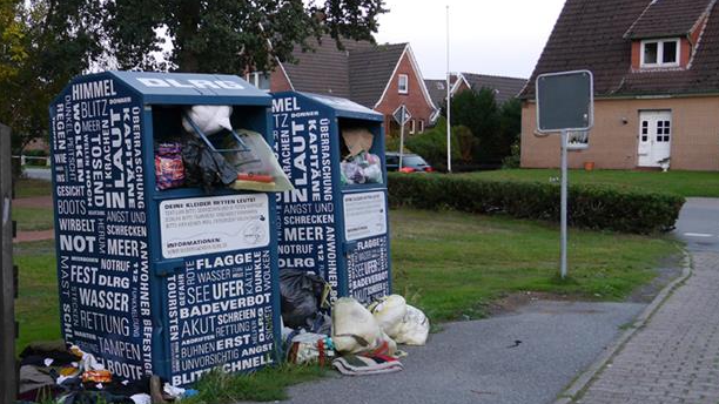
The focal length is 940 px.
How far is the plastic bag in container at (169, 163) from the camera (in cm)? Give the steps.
Opposite edges: (166, 141), (171, 188)
Physical span ≈ 32.6 cm
Span in pixels = √((171 − 166)² + (188 − 141)²) = 47 px
Distance = focal length × physical span ÷ span in pixels = 940 × 32.6 ÷ 47 = 652.0 cm
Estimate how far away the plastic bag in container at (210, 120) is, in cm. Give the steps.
Opposite edges: (182, 120), (230, 120)
Physical span ≈ 34.5 cm
Span in pixels = 230 − 182 = 48 px
Distance = focal length × physical span ÷ span in pixels = 940 × 34.5 ÷ 48 = 675.6 cm
